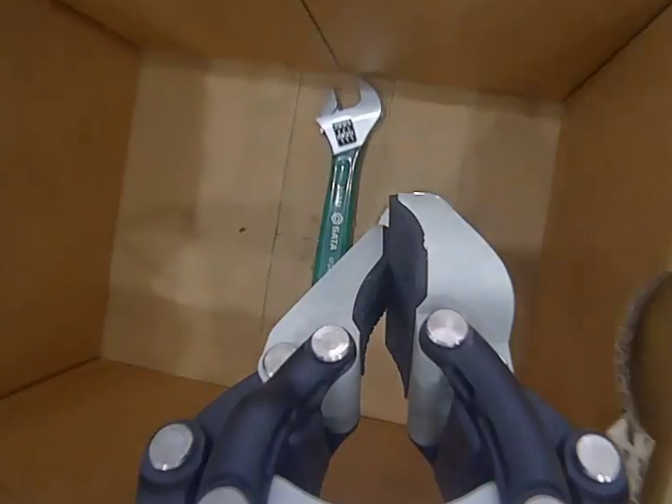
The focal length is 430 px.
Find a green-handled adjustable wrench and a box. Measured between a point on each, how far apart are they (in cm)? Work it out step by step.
Green-handled adjustable wrench: pixel (348, 131), depth ≈ 27.7 cm
Box: pixel (95, 61), depth ≈ 26.0 cm
Gap across the image ≈ 16.1 cm
Depth gap = 27.7 - 26.0 = 1.7 cm
Distance = sqrt(gap across the image^2 + depth gap^2) = sqrt(16.1^2 + 1.7^2) = 16.2 cm
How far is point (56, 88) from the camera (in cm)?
23.7
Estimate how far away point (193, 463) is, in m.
0.07
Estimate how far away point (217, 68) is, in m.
0.30
